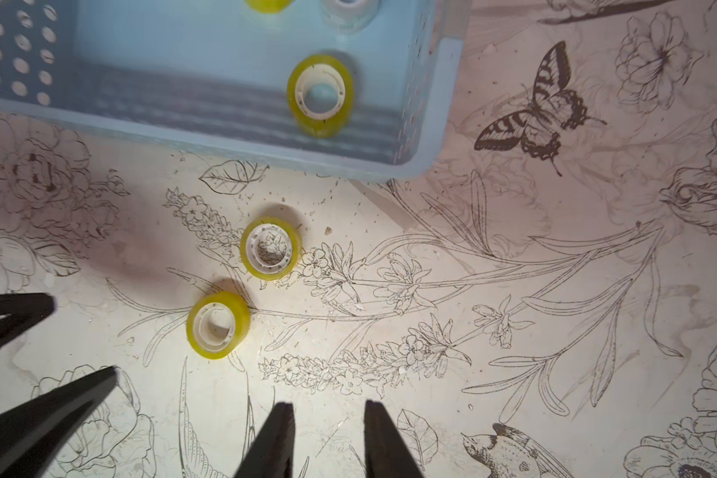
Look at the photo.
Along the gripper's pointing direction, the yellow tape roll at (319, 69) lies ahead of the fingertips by 7.0 in.
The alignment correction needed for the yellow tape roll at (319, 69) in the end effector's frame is 0.3 in to the left and 4.2 in up.
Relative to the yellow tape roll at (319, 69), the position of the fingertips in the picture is lower.
